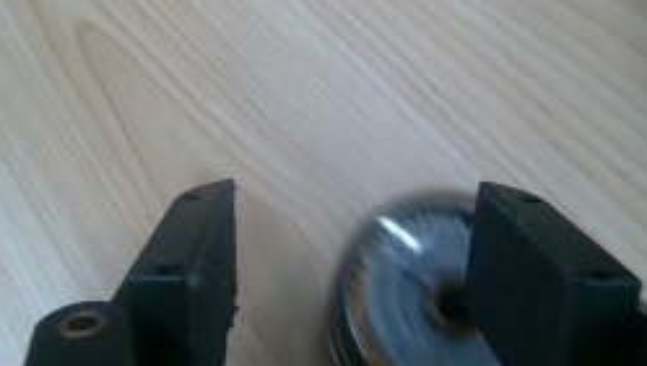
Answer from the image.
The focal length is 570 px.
Can you tell me which is farther away, the spot at pixel 133,343 or the spot at pixel 105,24? Answer: The spot at pixel 105,24.
Nearer to camera: the spot at pixel 344,250, or the spot at pixel 489,81? Answer: The spot at pixel 344,250.
Camera distance of the spot at pixel 417,234? Answer: 108 mm.
i need the depth for the spot at pixel 19,284 Answer: 119 mm.
From the camera, how far is the spot at pixel 375,359? Answer: 114 mm.
distance from the spot at pixel 489,81 to the spot at pixel 375,359? Answer: 81 mm.
